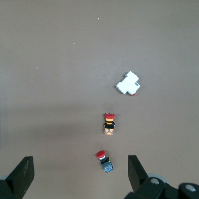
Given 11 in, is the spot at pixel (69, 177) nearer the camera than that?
no
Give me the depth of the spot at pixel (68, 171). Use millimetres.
about 635 mm
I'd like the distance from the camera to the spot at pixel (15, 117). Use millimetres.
about 605 mm
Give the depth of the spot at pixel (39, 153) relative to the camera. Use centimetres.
about 62.2 cm
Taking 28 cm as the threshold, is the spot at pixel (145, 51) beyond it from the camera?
yes
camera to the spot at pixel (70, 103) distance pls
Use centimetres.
about 61.3 cm
